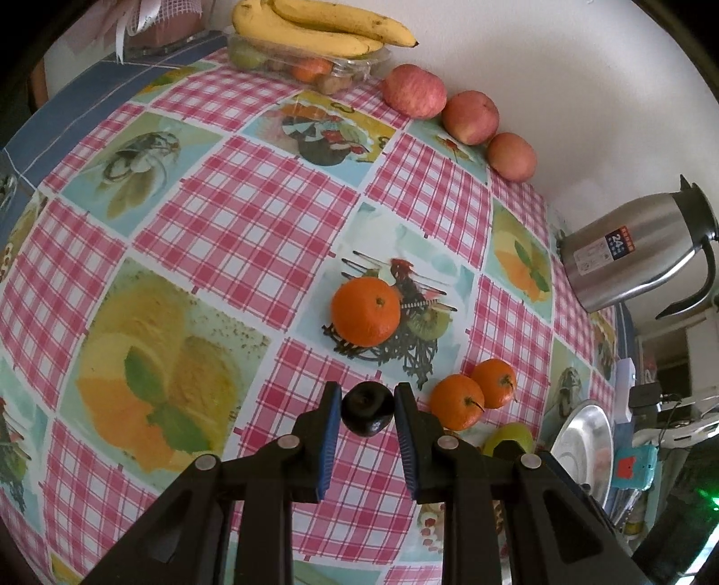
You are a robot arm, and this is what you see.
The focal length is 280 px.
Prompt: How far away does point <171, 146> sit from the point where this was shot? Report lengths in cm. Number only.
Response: 15.1

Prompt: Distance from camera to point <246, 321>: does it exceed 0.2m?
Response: No.

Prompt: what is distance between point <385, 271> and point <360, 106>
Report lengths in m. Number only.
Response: 0.212

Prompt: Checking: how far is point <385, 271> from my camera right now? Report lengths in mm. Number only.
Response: 194

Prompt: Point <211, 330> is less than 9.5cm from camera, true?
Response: No.

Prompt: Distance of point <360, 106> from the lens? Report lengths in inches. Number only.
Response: 9.6

